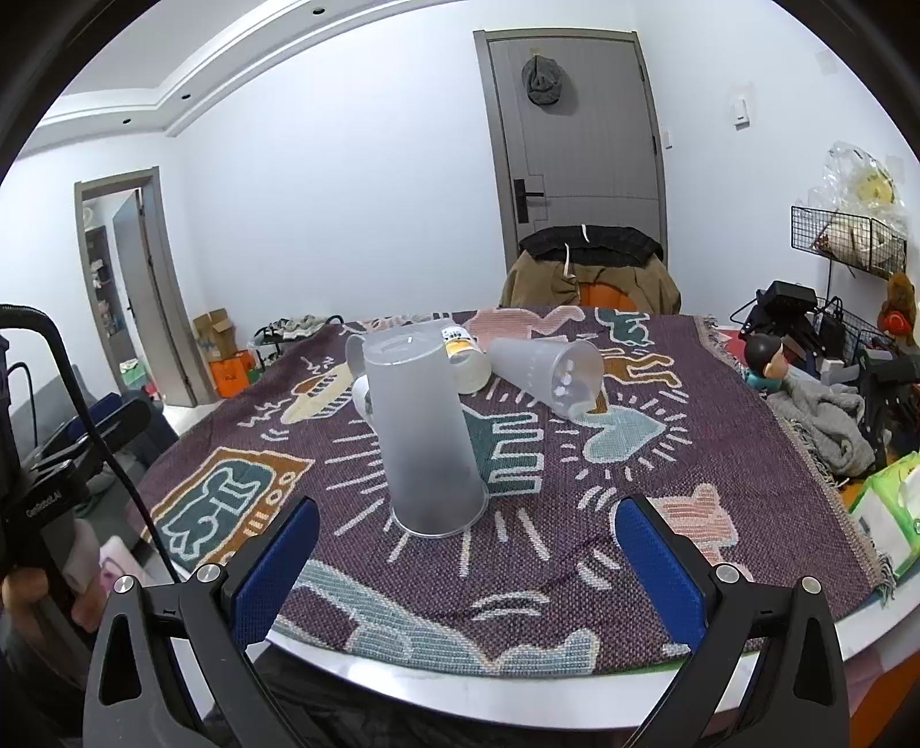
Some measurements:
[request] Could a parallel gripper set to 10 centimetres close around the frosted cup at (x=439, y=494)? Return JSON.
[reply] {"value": true}
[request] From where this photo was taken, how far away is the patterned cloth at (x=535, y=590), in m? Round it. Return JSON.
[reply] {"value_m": 0.21}
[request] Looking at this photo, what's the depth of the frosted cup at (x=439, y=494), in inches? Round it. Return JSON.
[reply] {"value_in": 10}
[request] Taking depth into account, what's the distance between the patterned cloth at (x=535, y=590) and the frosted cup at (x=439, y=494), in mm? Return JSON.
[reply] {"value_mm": 99}
